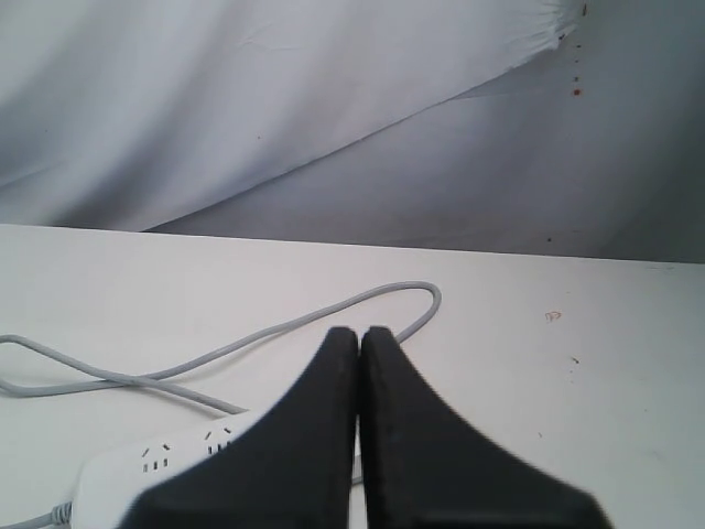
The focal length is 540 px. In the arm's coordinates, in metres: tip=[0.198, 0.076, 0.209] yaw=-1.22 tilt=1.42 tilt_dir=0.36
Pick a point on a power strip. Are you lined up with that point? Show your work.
Power strip: at (118, 474)
Going straight down, the gripper lands: below the picture
Gap right in the picture ~ -0.164 m
Gap up in the picture ~ 0.148 m
Picture right, in the arm's axes = (cos(yaw), sin(yaw)) = (cos(-1.22), sin(-1.22)) = (0.344, -0.939)
Picture up, in the arm's axes = (-sin(yaw), cos(yaw)) = (0.939, 0.344)
Move = gap right * picture right + gap up * picture up = -0.164 * (0.344, -0.939) + 0.148 * (0.939, 0.344) = (0.083, 0.205) m
Goal = tip + move = (0.198, 0.076) + (0.083, 0.205) = (0.281, 0.281) m
Length of the move = sqrt(0.083**2 + 0.205**2) = 0.221 m
Lined up (within 0.02 m)? 0.221 >= 0.02, so no
